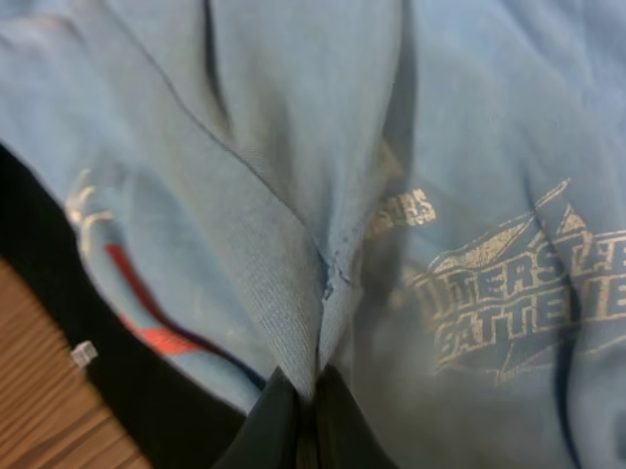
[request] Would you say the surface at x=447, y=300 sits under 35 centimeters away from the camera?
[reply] yes
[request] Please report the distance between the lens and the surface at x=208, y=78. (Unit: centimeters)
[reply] approximately 16.5 centimeters
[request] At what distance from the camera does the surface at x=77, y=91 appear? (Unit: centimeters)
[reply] approximately 17.5 centimeters
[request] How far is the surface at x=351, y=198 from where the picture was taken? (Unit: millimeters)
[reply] approximately 149 millimeters
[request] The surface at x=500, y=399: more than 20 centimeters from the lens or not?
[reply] no
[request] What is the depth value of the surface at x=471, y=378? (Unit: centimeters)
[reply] approximately 14.5 centimeters
